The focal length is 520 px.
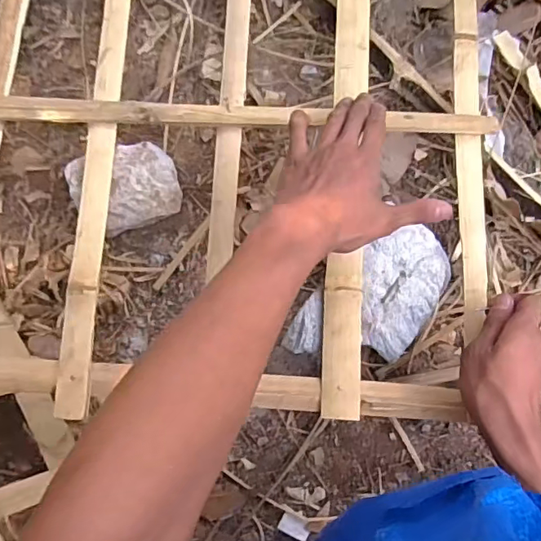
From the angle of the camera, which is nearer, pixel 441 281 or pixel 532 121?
pixel 441 281

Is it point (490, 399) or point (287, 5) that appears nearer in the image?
point (490, 399)

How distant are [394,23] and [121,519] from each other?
0.606 m

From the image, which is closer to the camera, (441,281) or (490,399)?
(490,399)

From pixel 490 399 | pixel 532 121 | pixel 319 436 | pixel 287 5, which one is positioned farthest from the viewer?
pixel 287 5

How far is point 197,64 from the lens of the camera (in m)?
0.633

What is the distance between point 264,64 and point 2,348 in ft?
1.372

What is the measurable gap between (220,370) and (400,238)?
28.1 cm

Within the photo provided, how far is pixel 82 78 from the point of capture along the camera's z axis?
2.132ft

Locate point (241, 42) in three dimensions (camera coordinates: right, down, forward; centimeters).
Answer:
(-2.3, -23.1, 58.5)

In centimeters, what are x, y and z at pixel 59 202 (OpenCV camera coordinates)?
(-22.0, -6.6, 62.0)

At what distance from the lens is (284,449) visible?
52.3 cm

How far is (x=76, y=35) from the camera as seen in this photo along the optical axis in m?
0.658

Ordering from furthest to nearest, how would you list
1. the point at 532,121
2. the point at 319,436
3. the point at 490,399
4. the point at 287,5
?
the point at 287,5, the point at 532,121, the point at 319,436, the point at 490,399

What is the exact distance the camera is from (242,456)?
532mm

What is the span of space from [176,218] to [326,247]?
24.8 centimetres

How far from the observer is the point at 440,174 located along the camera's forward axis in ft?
1.884

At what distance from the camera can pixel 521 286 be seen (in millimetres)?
530

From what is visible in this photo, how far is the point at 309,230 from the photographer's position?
0.384 m

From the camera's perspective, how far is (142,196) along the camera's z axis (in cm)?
56.6

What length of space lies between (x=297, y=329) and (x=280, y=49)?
34.0 centimetres

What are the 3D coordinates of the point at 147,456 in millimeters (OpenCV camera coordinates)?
(-53, 84, 233)

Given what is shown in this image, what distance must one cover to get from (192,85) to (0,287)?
0.302 metres
